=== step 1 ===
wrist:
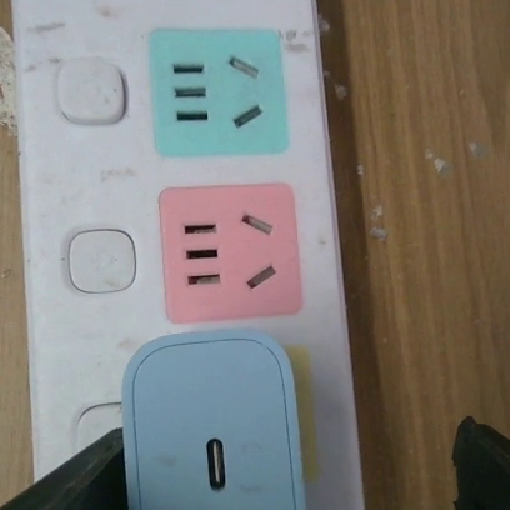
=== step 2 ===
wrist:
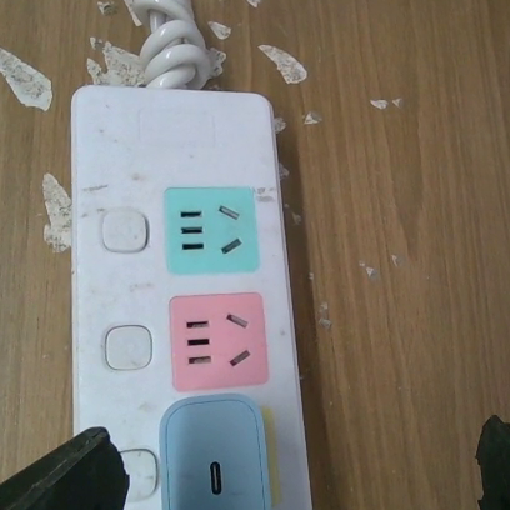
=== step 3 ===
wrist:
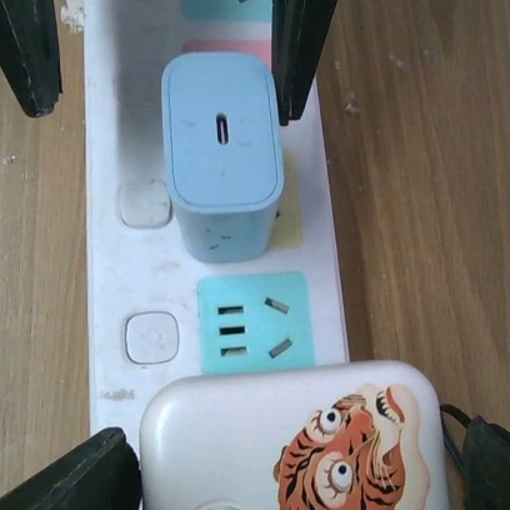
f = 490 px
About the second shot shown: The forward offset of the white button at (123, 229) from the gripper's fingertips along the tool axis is 94 mm.
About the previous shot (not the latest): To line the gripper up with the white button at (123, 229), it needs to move 63 mm left.
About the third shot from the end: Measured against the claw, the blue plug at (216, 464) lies left.
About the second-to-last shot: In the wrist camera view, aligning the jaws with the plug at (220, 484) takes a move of 21 mm left and 30 mm down.
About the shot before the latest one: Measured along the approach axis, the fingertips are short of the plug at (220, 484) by 19 mm.
